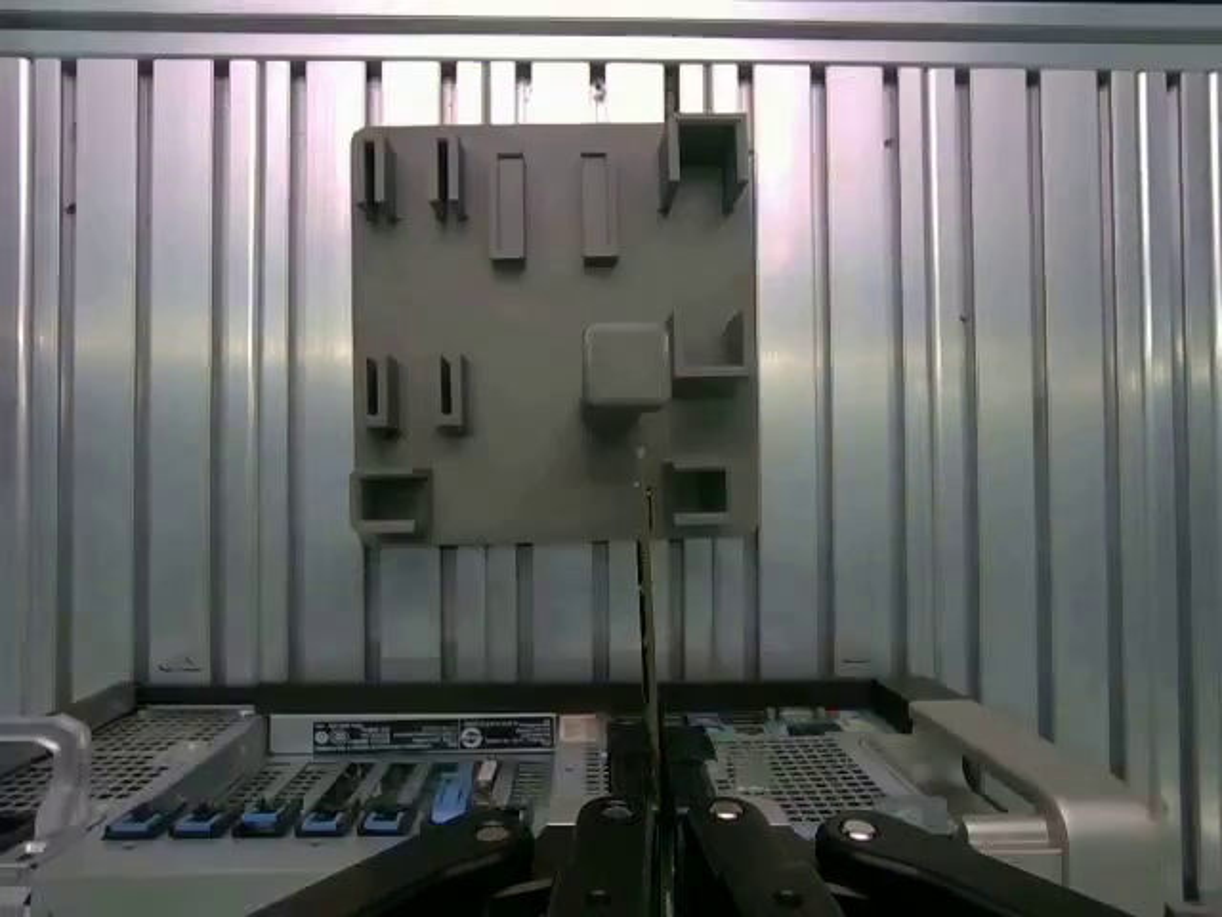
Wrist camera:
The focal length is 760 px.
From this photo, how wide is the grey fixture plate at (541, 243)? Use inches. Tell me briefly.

8.0 in or so.

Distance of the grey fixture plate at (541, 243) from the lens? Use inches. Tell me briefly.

I'd estimate 15.3 in.

